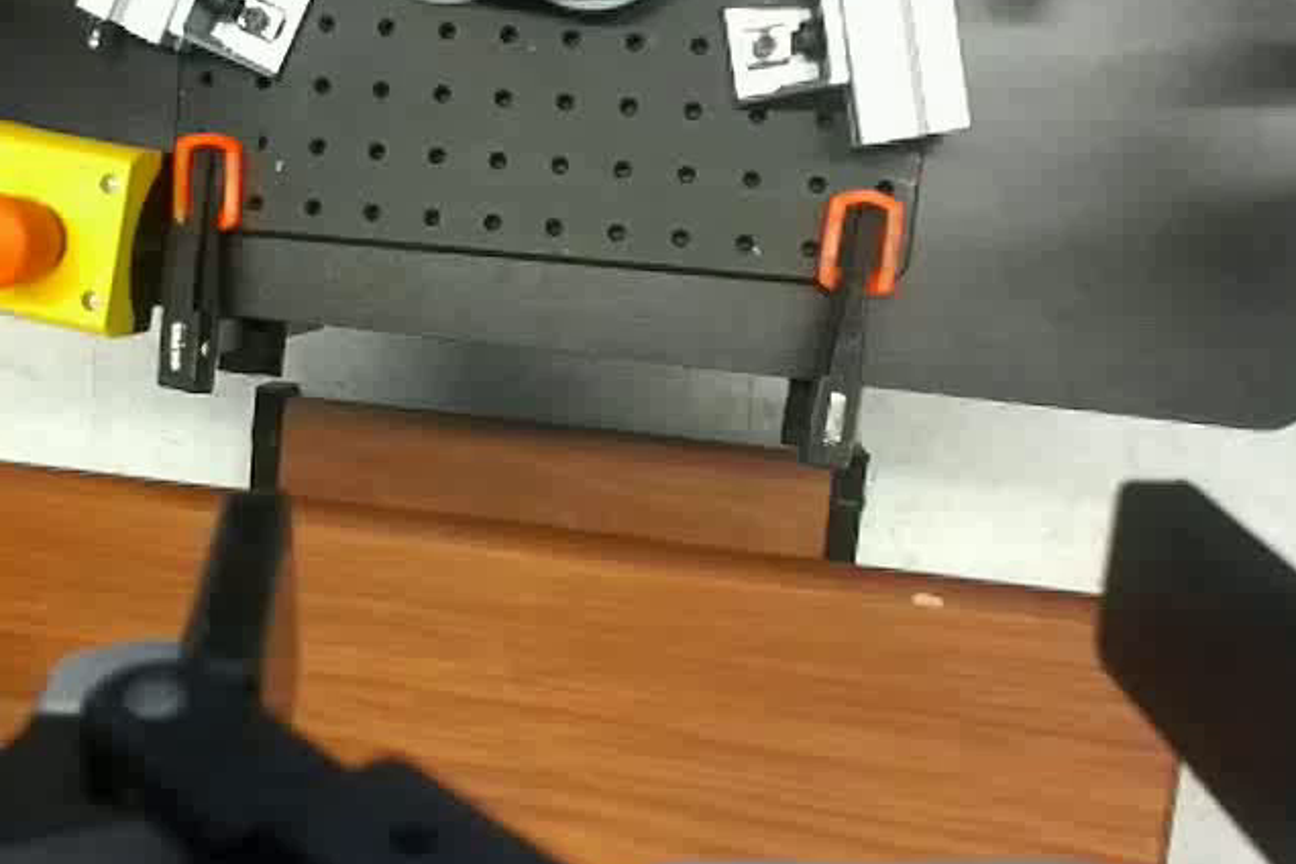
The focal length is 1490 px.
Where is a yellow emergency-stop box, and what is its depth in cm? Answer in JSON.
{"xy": [54, 190], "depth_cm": 60.4}
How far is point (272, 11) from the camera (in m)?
0.632
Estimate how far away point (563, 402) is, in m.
1.296
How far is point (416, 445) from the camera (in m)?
1.236
